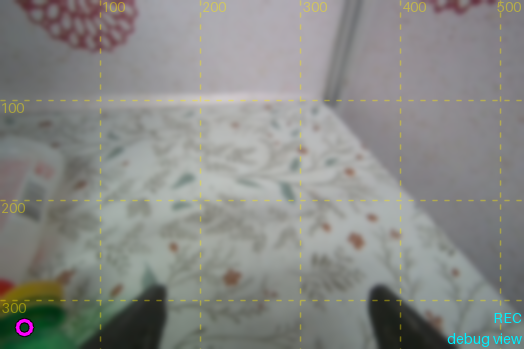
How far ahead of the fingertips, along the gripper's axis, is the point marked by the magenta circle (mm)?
14 mm
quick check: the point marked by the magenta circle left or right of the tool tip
left
